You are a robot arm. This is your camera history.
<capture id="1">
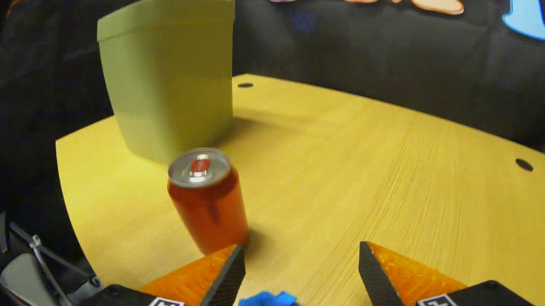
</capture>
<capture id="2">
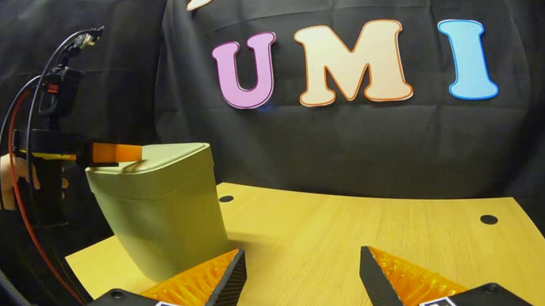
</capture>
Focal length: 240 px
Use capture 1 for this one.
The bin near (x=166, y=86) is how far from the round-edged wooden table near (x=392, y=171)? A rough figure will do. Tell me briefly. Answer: Close to 376 mm.
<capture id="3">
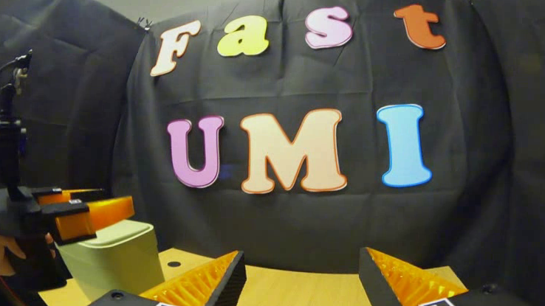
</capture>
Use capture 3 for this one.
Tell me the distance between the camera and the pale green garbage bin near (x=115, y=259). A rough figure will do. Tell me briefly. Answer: Looks like 327 mm.
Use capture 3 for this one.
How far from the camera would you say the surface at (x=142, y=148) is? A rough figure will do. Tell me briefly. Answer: It's about 1032 mm away.
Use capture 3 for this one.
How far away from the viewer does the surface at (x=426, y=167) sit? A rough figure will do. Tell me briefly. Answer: It's 680 mm away.
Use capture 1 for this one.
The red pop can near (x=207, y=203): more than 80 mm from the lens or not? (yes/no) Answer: Yes.
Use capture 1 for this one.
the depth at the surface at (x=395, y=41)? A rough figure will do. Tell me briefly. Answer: Around 581 mm.
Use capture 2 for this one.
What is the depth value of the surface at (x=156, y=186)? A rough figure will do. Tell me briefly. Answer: Looks like 322 mm.
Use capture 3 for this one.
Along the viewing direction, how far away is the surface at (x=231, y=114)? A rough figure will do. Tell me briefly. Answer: The camera is 909 mm from the surface at (x=231, y=114).
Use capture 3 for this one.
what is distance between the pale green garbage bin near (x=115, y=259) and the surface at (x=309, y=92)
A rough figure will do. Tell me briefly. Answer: About 799 mm, straight-line.
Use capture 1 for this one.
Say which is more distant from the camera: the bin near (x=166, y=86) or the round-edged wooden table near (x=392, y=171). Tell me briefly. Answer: The round-edged wooden table.
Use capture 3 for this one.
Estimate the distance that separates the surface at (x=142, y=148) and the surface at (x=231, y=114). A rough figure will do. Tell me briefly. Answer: About 497 mm, straight-line.
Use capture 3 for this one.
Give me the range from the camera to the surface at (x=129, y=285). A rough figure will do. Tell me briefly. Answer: Estimated at 336 mm.
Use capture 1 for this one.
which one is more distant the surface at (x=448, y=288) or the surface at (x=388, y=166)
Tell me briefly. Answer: I think the surface at (x=388, y=166).
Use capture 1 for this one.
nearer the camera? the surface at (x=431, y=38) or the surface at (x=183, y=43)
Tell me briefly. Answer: the surface at (x=183, y=43)
